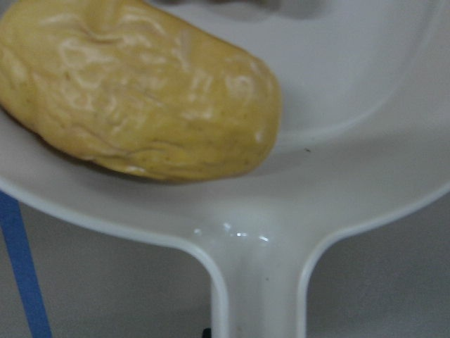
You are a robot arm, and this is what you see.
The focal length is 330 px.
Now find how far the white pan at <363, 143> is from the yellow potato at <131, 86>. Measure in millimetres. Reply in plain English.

106 mm or so.

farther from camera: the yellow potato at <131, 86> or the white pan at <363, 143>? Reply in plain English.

Probably the white pan.

